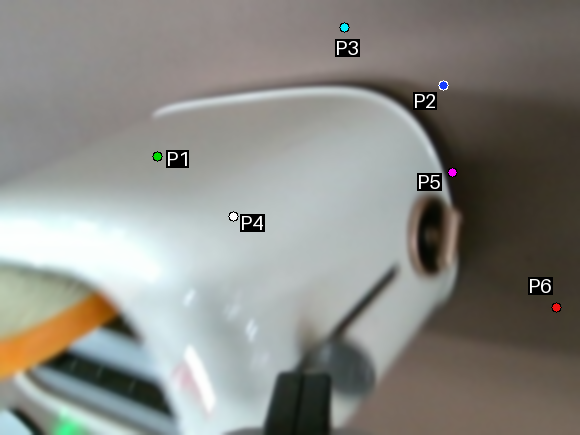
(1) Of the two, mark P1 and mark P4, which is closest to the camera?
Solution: mark P4
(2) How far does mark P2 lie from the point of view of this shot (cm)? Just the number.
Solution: 25.9
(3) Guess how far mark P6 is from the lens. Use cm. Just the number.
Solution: 27.7
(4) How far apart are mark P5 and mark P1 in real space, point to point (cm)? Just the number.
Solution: 14.3
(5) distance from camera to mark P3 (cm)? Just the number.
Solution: 27.9
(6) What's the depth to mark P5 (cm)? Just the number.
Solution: 27.8
